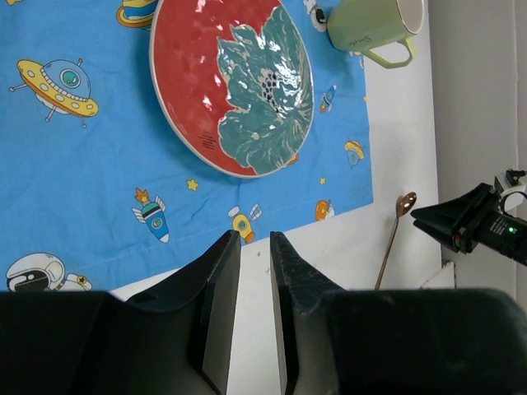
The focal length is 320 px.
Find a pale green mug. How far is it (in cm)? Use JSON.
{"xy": [361, 25], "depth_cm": 42.7}
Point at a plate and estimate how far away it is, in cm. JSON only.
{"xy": [231, 69], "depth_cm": 34.5}
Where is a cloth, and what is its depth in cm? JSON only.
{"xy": [110, 205], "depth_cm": 27.4}
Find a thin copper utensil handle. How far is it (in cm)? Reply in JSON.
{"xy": [396, 225], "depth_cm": 62.6}
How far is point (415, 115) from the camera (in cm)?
67.5
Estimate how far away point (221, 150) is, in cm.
33.0
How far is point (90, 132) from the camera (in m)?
0.261
